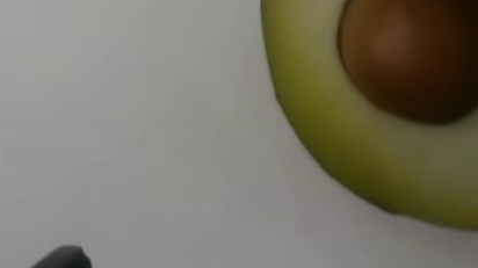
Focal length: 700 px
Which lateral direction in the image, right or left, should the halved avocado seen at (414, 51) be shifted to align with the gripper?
left
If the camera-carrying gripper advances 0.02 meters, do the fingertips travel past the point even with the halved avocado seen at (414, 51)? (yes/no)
No
